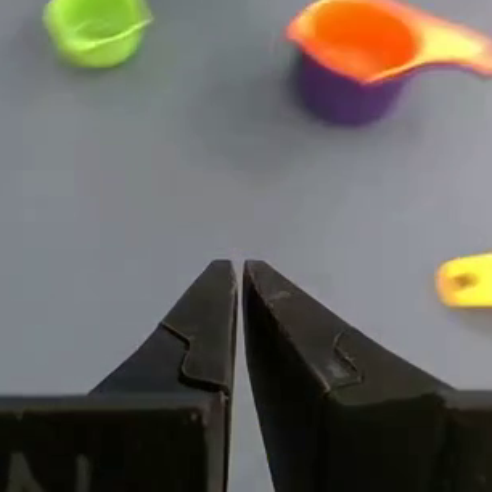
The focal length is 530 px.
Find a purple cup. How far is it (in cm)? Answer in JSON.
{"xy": [343, 100], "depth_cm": 35.3}
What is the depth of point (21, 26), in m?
0.413
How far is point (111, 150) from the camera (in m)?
0.350
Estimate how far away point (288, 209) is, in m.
0.333
